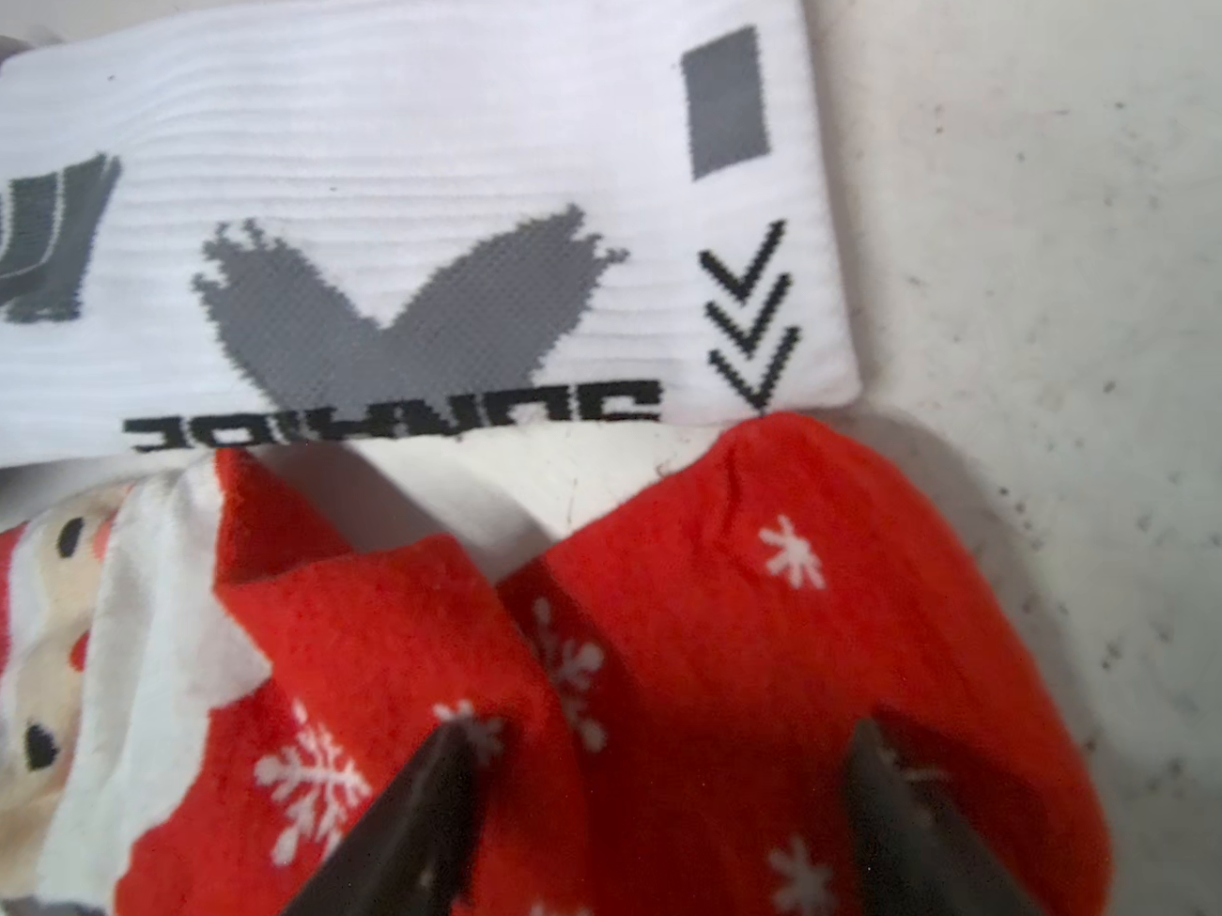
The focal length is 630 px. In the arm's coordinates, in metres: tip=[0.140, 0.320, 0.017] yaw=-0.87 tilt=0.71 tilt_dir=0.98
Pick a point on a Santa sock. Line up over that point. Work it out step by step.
Santa sock: pixel (776, 639)
Going straight down, the gripper lands at: (658, 757)
Offset right in the image ≈ 0.018 m
Offset up in the image ≈ 0.017 m
Image right, in the arm's axes = (cos(yaw), sin(yaw)) = (cos(-0.87), sin(-0.87)) = (0.645, -0.764)
Image up, in the arm's axes = (-sin(yaw), cos(yaw)) = (0.764, 0.645)
Move = offset right * image right + offset up * image up = 0.018 * (0.645, -0.764) + 0.017 * (0.764, 0.645) = (0.025, -0.003) m
Goal = tip + move = (0.140, 0.320) + (0.025, -0.003) = (0.165, 0.317) m
Distance to move = sqrt(0.025^2 + (-0.003)^2) = 0.025 m
Already lined up (within 0.02 m)? 0.025 >= 0.02, so no
